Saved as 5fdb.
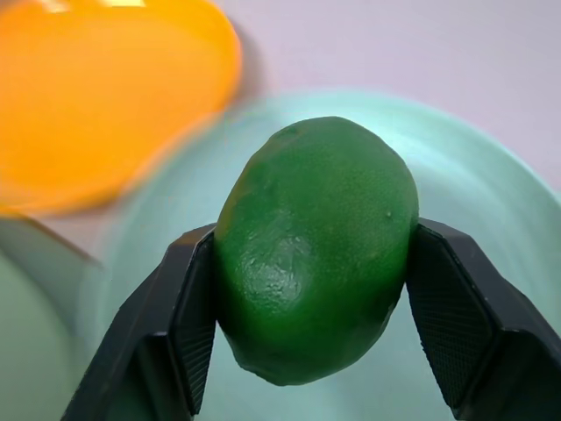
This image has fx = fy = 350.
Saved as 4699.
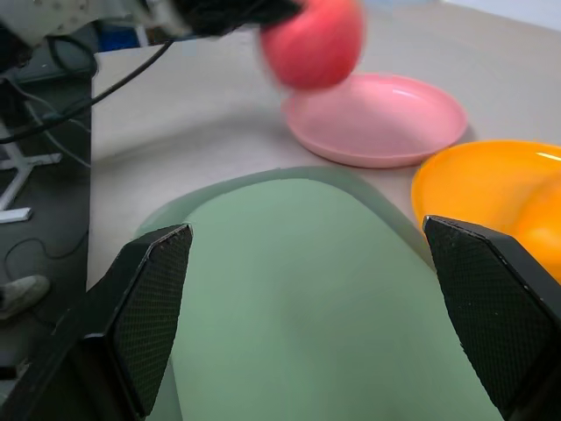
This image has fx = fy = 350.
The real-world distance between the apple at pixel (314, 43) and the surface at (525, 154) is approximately 21.6 centimetres.
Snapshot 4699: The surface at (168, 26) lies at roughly 25.6 centimetres from the camera.
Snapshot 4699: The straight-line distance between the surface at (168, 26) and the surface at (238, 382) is 24.8 centimetres.
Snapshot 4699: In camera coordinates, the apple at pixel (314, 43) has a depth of 24.9 centimetres.
